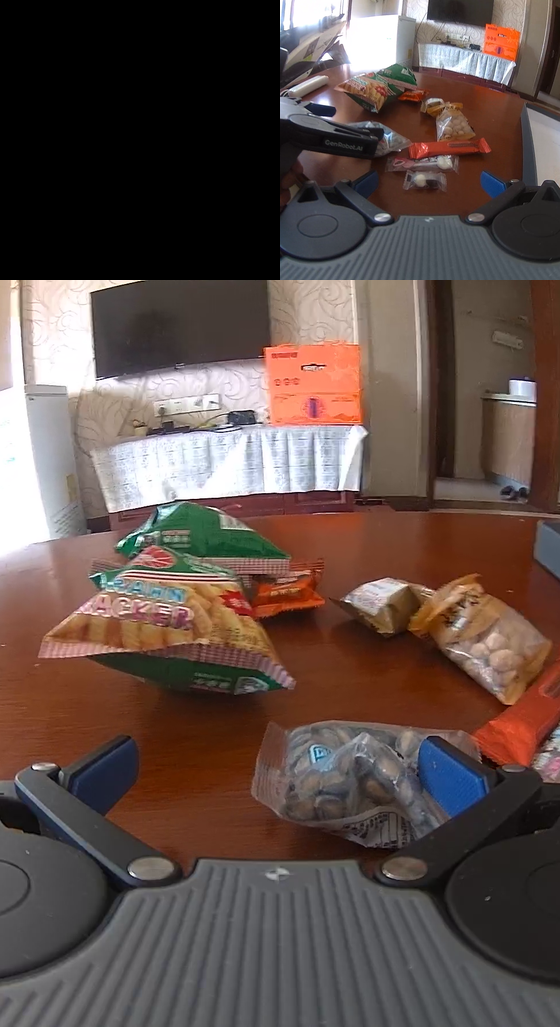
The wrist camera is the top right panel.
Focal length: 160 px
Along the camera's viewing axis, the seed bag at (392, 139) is 24 centimetres out.
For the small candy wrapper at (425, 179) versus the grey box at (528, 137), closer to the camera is the small candy wrapper.
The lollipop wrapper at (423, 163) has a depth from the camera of 21 centimetres.
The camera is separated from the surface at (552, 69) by 239 centimetres.
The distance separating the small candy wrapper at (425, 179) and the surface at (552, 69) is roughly 402 centimetres.
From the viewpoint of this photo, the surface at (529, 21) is 137 centimetres away.
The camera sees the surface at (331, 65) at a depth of 123 centimetres.
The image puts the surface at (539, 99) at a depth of 212 centimetres.
